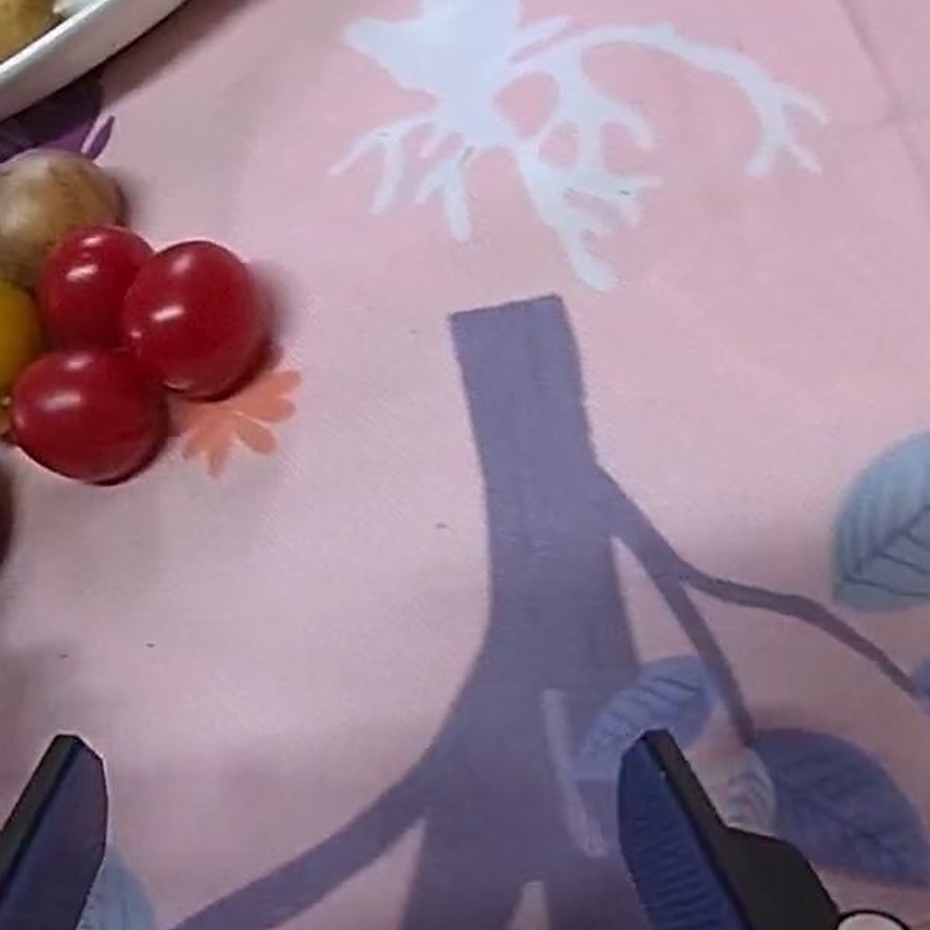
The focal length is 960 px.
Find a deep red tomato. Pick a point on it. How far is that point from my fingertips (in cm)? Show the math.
Where the fingertips would meet: pixel (376, 773), depth ≈ 12.9 cm
Deep red tomato: pixel (193, 316), depth ≈ 19.0 cm
Ahead = object depth − fingertip depth = 19.0 − 12.9 = 6.1 cm
Right of the fingertips ≈ -3.7 cm
Down from the fingertips ≈ -7.6 cm
Straight-line distance = √(ahead² + right² + down²) = √(6.1² + (-3.7)² + (-7.6)²) = 10.4 cm
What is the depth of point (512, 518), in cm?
17.4
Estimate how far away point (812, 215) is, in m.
0.17
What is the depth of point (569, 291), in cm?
18.3
